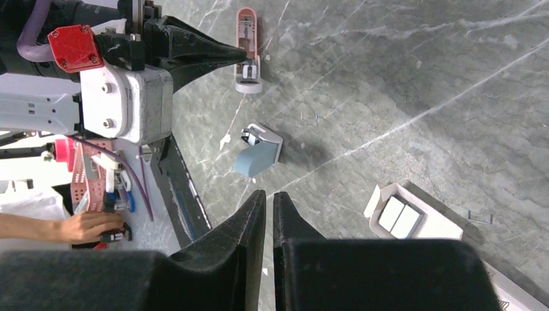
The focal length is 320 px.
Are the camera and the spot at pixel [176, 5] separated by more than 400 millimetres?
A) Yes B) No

A)

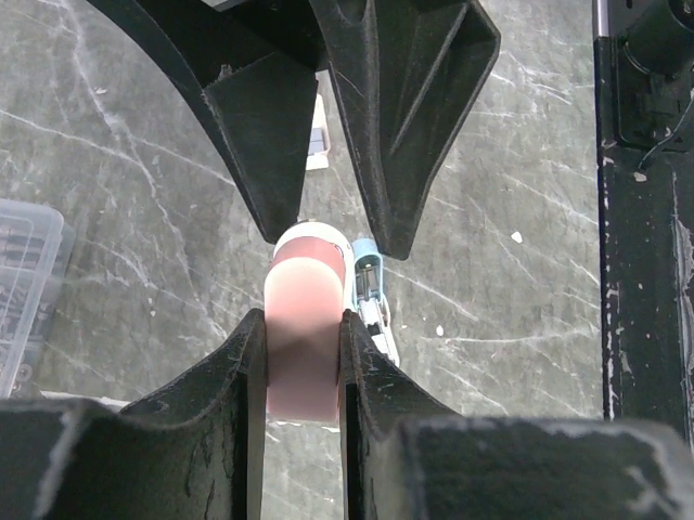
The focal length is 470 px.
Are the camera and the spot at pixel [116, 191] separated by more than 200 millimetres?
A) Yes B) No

A)

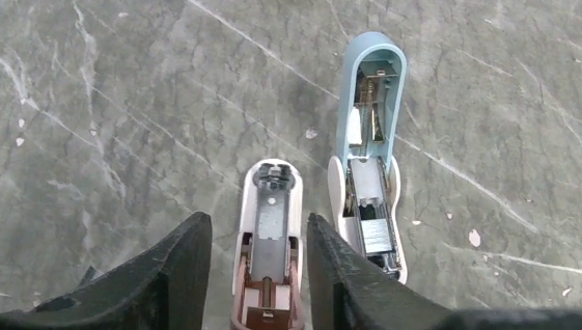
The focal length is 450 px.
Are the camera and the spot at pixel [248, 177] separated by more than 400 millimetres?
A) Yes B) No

B)

